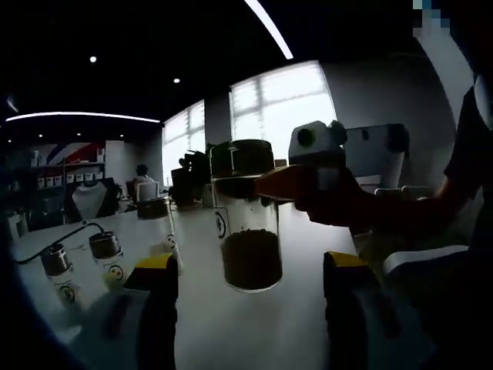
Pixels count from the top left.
If I'm looking through this camera, how far away is the tall jar at <247, 217>? Measure in cm.
Answer: 11.2 centimetres
Edge to edge, how wide is the tall jar at <247, 217>? Measure in cm.
Answer: 4.7 centimetres
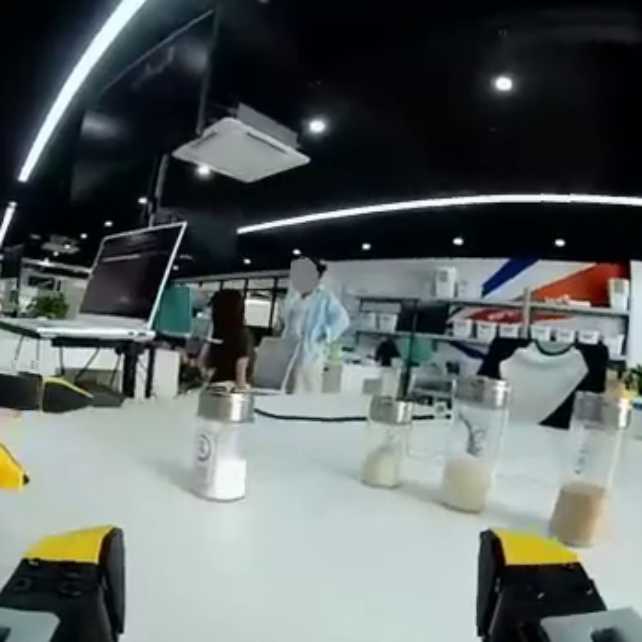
If I'm looking through this camera, how far away is the laptop at <131, 269>? Measure in cm.
Answer: 80.3 centimetres
Edge to edge, how wide is the seasoning bottle at <225, 407>? Measure in cm.
Answer: 3.7 centimetres
